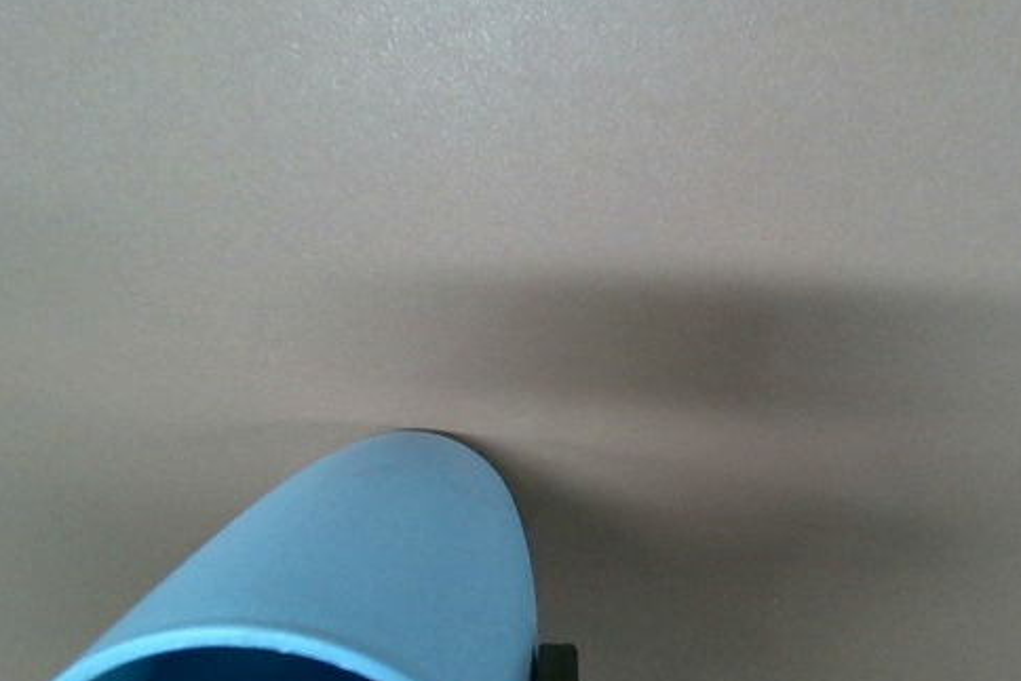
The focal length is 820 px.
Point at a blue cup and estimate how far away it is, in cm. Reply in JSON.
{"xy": [349, 627], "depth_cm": 10.6}
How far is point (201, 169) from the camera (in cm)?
19.0
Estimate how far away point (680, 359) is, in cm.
20.1
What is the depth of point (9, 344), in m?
0.20
